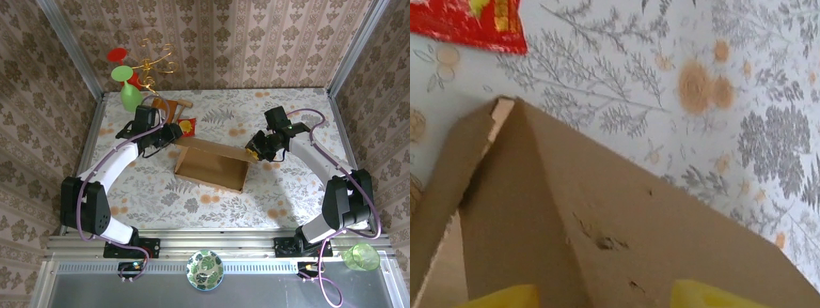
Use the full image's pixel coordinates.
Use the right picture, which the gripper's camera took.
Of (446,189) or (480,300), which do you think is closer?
(480,300)

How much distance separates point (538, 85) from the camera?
0.263m

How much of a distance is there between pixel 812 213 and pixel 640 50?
1.088 ft

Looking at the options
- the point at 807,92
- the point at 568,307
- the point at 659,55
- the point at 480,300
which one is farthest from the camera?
the point at 807,92

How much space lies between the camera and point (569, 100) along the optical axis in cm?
27.8

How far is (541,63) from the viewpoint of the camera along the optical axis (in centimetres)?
26.3

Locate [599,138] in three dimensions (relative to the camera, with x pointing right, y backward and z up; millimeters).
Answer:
(-11, -295, 11)

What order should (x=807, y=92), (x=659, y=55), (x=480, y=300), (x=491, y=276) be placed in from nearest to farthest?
(x=480, y=300), (x=491, y=276), (x=659, y=55), (x=807, y=92)

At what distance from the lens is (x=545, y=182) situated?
0.151 metres

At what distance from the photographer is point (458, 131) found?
21.6cm

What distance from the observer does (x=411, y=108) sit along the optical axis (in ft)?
0.694

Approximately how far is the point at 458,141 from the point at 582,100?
3.94 inches

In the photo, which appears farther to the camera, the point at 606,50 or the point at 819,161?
the point at 819,161

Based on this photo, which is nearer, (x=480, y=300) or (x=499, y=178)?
(x=480, y=300)

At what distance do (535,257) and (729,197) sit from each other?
0.298 meters

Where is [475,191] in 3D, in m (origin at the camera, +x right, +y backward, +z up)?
(-0.065, -0.192, -0.018)

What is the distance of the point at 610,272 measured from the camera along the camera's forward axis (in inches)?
5.03

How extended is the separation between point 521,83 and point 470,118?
5.2cm

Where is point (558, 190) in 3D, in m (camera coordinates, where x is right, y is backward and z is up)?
(-0.021, -0.149, -0.013)

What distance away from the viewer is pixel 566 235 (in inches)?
5.02

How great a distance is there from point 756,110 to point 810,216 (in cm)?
17.2

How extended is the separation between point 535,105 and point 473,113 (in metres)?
0.054

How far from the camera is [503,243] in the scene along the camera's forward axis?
155 millimetres
